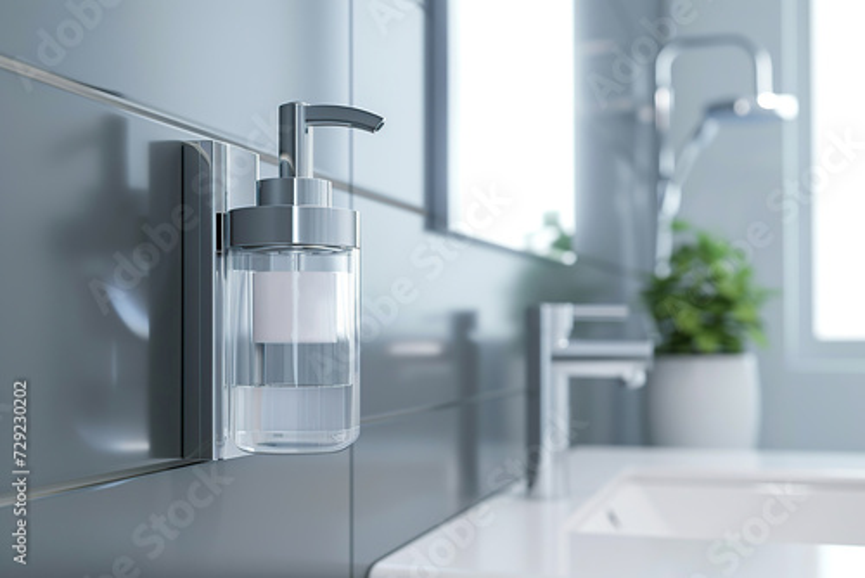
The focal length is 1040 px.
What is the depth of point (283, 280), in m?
0.495
